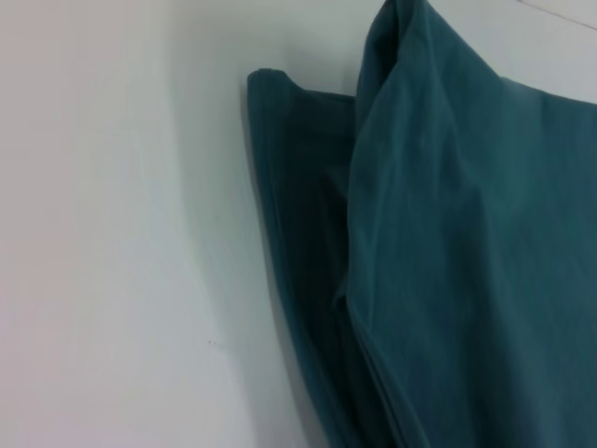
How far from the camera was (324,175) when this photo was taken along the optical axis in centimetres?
23.7

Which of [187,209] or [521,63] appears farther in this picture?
[521,63]

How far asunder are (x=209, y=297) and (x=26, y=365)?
6.1 centimetres

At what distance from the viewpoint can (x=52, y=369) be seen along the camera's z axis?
0.17 meters

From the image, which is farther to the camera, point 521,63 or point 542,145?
point 521,63

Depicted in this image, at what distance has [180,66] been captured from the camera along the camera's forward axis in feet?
0.78

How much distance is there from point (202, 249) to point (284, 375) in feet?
0.18

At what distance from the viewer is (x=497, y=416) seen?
0.21m

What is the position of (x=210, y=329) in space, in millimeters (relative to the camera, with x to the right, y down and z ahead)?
(-28, 35, 196)

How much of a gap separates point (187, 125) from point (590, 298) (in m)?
0.21

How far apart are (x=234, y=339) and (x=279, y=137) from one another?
87 millimetres

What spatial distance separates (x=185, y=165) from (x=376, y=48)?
0.09 metres

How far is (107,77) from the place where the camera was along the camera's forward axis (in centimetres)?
21.8

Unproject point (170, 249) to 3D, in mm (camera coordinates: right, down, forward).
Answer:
(-43, 8, 201)

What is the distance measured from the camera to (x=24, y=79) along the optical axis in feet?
0.66

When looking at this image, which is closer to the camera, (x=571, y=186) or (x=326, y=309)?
(x=326, y=309)

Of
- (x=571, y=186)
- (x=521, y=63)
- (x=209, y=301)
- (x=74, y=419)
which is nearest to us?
(x=74, y=419)

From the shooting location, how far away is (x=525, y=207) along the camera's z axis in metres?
0.28

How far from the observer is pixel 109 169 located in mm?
203

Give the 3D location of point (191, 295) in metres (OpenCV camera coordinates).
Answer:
(-0.035, 0.023, 0.198)

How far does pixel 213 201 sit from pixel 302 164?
43 millimetres

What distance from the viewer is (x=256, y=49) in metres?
0.26

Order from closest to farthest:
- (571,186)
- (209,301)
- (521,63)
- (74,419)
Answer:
1. (74,419)
2. (209,301)
3. (571,186)
4. (521,63)
